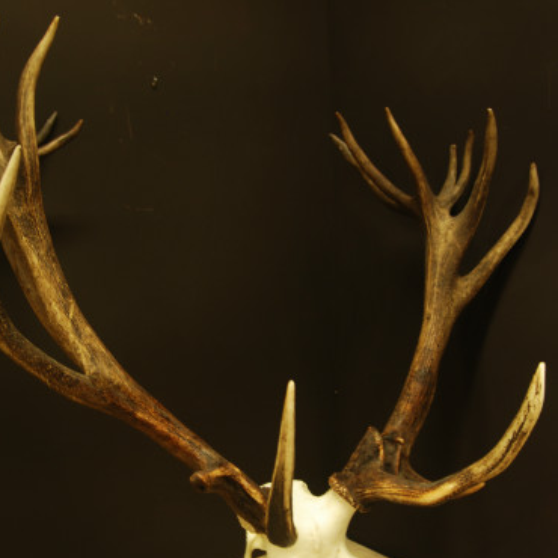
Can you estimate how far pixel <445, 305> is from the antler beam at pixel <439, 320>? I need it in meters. 0.03 meters
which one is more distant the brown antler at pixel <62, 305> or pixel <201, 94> Pixel <201, 94> is further away.
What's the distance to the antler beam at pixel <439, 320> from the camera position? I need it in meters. About 1.79 meters.
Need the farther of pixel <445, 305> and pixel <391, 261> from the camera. It's pixel <391, 261>.
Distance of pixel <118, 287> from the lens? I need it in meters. Depth: 1.97 meters.
